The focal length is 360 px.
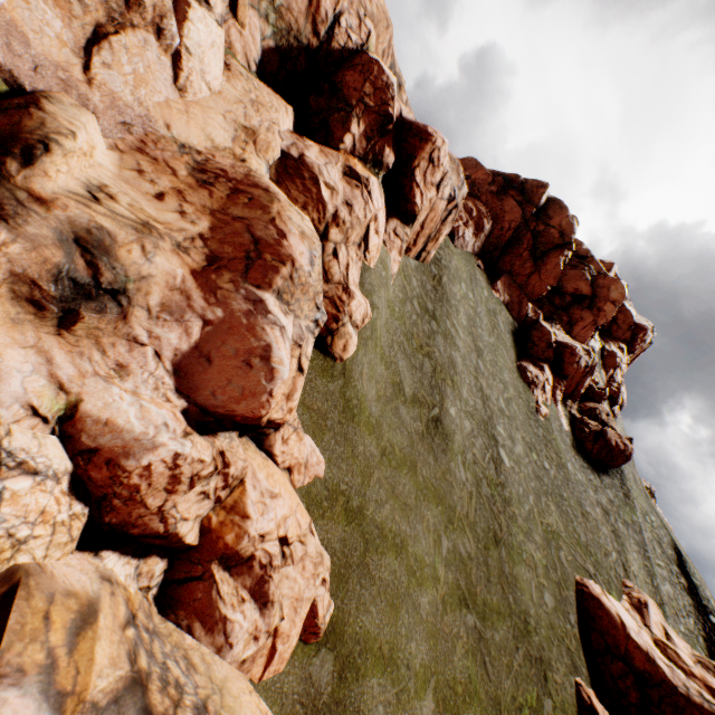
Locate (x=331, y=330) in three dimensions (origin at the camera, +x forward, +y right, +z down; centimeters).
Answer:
(1315, -97, -101)

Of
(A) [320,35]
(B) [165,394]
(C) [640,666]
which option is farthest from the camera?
(C) [640,666]

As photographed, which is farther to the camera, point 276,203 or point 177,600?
point 276,203

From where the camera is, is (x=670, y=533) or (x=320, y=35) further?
(x=670, y=533)

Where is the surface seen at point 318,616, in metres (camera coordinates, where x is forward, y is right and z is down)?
(10.36, -1.12, 7.49)

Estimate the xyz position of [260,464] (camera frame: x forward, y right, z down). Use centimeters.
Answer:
(924, -250, 276)

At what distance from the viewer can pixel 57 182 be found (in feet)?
19.6

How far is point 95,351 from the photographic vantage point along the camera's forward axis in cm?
598

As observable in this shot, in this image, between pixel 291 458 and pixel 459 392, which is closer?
pixel 291 458

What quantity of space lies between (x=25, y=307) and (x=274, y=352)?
3982 mm

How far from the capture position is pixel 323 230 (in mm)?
13570

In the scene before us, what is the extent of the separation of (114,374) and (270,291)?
3.45 meters

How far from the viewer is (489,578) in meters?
18.9

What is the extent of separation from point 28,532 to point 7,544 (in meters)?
0.22

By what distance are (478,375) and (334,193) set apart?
18177 millimetres

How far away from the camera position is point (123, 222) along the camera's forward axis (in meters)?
6.52

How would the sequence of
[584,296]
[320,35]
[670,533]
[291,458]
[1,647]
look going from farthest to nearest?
[670,533], [584,296], [320,35], [291,458], [1,647]

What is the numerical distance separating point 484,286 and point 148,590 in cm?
3517

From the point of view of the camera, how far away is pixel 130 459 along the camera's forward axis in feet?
18.7

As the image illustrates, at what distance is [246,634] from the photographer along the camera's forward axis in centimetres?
802

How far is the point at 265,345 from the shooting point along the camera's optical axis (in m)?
7.50

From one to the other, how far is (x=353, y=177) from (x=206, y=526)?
47.1 ft

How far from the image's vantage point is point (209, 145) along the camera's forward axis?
10.0 m
